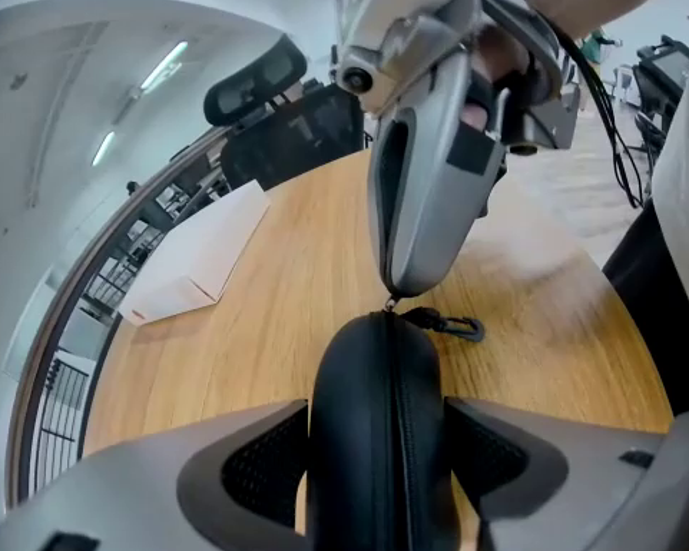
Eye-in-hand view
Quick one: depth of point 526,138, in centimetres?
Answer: 8.0
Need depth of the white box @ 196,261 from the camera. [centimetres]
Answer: 26.0
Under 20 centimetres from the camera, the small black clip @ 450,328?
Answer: Yes
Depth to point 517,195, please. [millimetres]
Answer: 183
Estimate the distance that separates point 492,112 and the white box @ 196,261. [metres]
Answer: 0.318
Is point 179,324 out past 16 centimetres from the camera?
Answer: Yes
